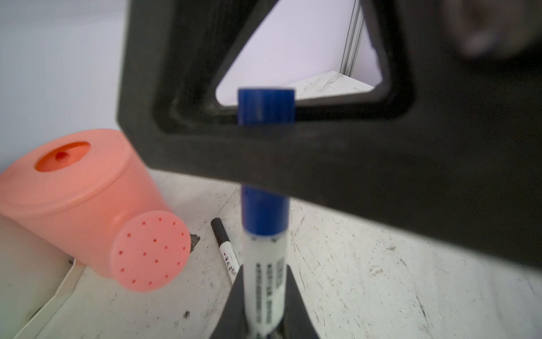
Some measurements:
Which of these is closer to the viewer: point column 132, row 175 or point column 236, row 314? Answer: Point column 236, row 314, it seems.
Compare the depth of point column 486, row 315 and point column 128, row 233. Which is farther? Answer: Point column 486, row 315 lies farther out.
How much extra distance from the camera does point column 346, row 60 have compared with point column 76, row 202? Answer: It's 486 millimeters deeper.
